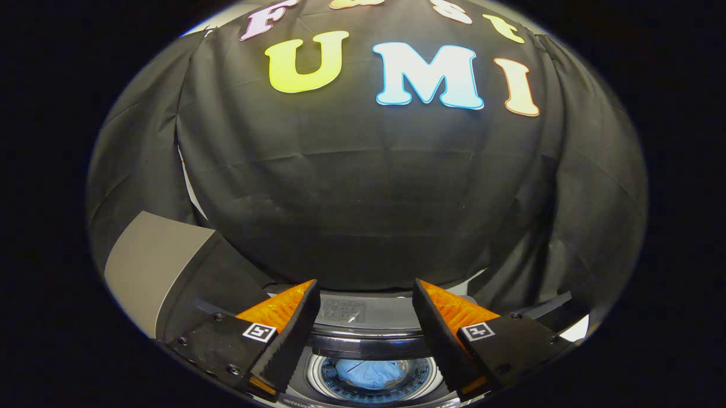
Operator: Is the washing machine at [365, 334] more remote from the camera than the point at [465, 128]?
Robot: no
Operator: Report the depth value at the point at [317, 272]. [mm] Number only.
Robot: 905
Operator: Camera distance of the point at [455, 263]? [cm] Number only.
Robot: 83.4
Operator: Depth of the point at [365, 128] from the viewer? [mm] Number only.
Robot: 572
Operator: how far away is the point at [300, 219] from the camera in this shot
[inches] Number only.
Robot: 30.3
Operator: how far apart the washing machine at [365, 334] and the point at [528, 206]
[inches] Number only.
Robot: 34.0
